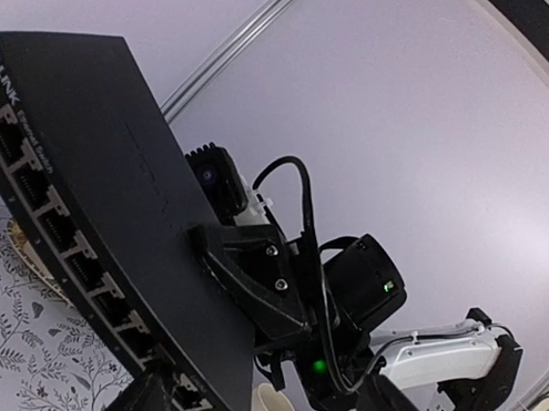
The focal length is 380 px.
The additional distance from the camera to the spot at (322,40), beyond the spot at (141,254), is 623 mm.
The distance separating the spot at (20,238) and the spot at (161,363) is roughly 500 mm.
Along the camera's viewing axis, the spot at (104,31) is 443 mm out.
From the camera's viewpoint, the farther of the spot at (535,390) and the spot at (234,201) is the spot at (535,390).
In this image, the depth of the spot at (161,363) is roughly 112 mm.
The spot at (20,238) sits 476 mm from the camera.
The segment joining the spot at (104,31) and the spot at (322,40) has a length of 455 mm.
